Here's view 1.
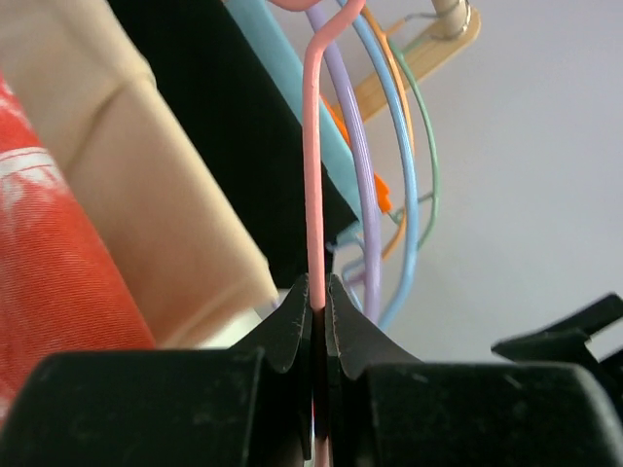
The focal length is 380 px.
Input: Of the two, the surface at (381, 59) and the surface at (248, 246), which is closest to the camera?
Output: The surface at (248, 246)
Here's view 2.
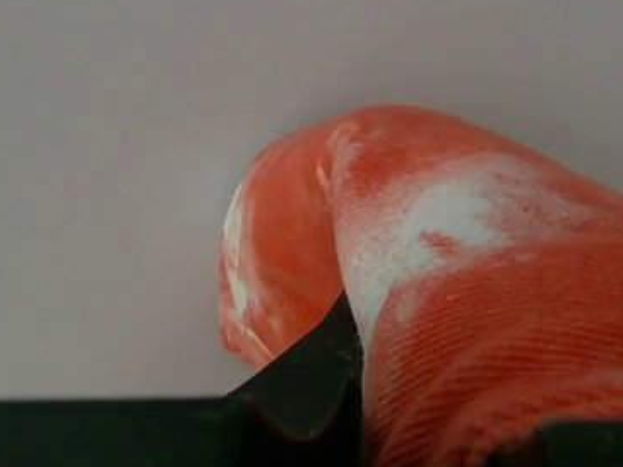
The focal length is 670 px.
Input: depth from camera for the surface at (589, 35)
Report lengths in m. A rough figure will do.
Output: About 0.29 m
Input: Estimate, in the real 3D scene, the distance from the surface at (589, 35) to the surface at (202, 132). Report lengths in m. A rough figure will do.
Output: About 0.18 m
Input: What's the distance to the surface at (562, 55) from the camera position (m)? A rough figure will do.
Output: About 0.29 m
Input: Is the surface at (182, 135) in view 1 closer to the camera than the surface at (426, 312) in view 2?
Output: No
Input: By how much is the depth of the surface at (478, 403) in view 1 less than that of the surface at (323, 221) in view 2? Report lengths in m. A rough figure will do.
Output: 0.15 m
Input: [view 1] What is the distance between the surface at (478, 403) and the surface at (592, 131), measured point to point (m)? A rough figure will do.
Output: About 0.67 m
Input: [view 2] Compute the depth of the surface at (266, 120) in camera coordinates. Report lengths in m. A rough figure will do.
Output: About 0.25 m
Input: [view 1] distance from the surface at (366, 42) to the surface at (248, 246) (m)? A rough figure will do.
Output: About 0.16 m
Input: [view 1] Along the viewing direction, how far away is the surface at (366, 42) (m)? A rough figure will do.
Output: About 0.26 m
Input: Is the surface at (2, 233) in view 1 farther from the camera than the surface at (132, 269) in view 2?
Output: No
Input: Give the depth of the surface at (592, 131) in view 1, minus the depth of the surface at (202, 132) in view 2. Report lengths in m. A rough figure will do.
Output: 0.30 m
